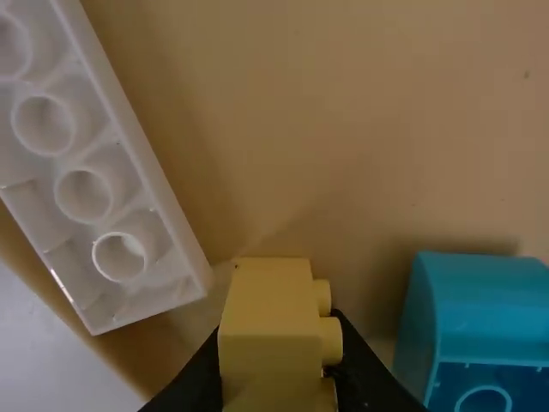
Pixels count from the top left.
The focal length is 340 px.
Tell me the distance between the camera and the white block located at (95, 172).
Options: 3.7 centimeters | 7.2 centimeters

7.2 centimeters

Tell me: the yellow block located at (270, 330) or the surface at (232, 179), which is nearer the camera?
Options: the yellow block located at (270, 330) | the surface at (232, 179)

the yellow block located at (270, 330)

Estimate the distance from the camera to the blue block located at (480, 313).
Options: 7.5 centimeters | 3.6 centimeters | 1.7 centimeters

7.5 centimeters

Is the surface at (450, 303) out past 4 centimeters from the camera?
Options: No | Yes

Yes

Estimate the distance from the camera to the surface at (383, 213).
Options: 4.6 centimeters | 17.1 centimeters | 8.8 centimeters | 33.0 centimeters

8.8 centimeters

